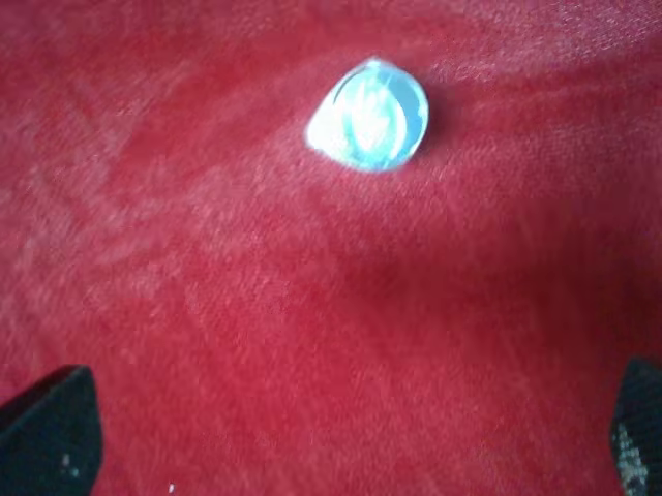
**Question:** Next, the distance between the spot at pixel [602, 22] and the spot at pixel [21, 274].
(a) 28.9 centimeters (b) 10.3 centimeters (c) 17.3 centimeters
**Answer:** a

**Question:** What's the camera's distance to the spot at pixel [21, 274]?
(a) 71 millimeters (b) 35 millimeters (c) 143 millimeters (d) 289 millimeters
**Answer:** d

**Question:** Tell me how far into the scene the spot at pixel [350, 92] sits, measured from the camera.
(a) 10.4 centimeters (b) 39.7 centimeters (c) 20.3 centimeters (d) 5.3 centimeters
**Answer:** c

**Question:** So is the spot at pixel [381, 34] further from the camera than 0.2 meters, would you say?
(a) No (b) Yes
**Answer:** b

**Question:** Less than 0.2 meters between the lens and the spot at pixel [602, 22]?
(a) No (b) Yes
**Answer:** a

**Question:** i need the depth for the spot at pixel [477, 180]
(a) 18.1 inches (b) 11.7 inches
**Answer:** b

